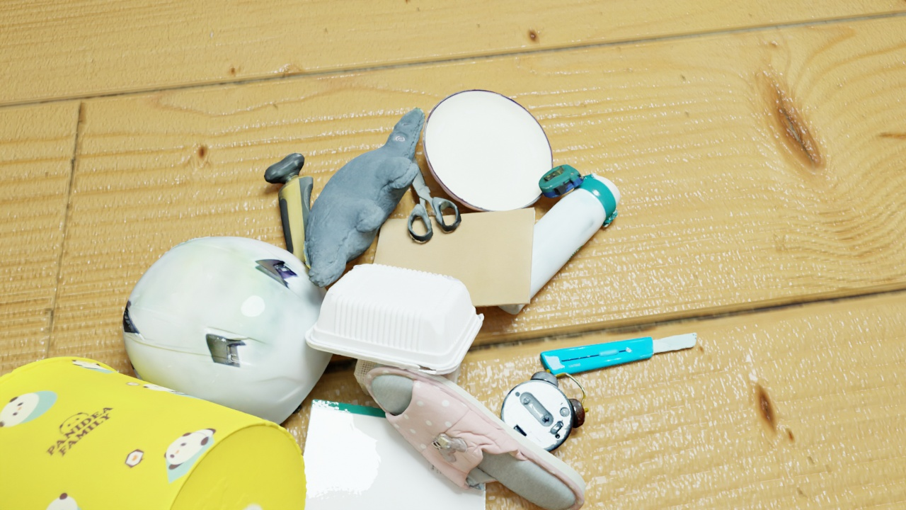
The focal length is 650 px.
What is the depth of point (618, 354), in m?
0.803
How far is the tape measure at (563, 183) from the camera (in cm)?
87.4
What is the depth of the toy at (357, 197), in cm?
84.3
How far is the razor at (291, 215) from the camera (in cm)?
88.3
